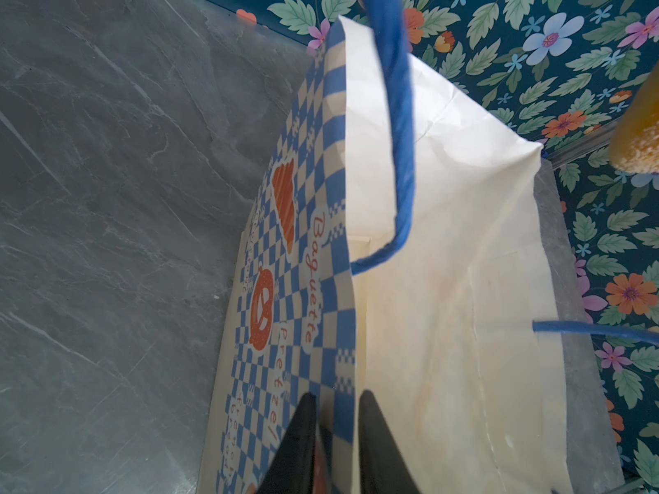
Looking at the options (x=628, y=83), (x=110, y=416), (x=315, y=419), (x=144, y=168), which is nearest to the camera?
(x=315, y=419)

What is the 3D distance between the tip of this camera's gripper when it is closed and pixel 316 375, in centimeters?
1.3

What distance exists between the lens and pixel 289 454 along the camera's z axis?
2.79 inches

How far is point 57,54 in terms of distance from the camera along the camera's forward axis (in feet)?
1.084

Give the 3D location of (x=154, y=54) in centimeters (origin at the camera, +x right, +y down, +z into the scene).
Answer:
(-23.0, -23.8, 37.5)

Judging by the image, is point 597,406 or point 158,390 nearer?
point 158,390

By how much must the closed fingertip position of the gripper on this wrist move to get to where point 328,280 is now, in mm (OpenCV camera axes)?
(-3, -40, 8)

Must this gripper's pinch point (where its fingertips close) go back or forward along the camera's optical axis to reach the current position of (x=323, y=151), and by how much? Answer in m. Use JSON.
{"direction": "forward", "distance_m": 0.021}

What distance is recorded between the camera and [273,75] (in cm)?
44.4

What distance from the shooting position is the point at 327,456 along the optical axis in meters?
0.066

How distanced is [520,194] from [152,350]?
357 mm

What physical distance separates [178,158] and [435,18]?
463mm

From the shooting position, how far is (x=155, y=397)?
0.285 meters

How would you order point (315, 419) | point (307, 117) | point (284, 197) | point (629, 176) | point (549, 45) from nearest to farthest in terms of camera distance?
1. point (315, 419)
2. point (307, 117)
3. point (284, 197)
4. point (549, 45)
5. point (629, 176)

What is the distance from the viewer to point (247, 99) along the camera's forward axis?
41.4 cm

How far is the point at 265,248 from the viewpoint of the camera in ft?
0.665

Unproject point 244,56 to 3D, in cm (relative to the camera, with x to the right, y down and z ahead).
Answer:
(-12.9, -27.2, 43.0)

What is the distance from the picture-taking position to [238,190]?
373 millimetres

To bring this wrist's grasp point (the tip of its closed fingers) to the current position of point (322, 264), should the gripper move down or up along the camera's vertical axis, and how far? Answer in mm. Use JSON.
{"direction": "up", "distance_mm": 45}

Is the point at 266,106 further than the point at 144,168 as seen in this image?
Yes

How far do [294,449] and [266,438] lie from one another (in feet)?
0.286

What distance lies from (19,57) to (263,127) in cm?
26.1

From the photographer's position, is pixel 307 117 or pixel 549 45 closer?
pixel 307 117

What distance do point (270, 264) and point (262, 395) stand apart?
74 millimetres

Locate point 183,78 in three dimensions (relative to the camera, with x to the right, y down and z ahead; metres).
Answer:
(-0.197, -0.214, 0.383)

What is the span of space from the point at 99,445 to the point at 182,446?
0.229ft

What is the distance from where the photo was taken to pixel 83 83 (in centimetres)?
33.3
